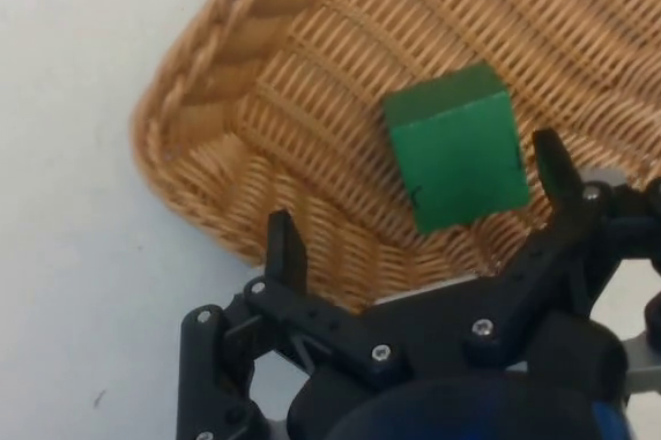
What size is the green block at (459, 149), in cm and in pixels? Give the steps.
Physical size ≈ 6.3 cm
Edges: (439, 79), (479, 217)
Size in pixels = sqrt((479 - 439)^2 + (217 - 79)^2) = 144 px
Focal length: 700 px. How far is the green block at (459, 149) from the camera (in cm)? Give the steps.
Depth = focal length * physical size / size in pixels = 700 * 6.3 / 144 = 30.6 cm
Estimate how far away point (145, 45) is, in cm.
33.3
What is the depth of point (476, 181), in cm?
29.2
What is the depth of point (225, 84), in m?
0.310
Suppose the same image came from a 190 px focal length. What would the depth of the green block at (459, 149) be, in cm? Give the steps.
Depth = focal length * physical size / size in pixels = 190 * 6.3 / 144 = 8.3 cm
